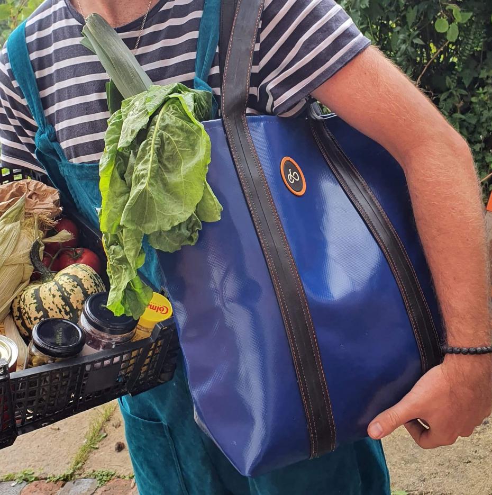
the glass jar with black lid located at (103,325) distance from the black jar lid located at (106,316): 0.7 in
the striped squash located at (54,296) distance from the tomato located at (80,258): 4.5 in
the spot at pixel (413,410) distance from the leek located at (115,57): 22.3 in
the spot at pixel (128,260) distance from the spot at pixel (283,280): 7.2 in
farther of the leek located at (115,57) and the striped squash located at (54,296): The striped squash
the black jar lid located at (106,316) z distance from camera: 45.0 in
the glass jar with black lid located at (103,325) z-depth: 44.3 in
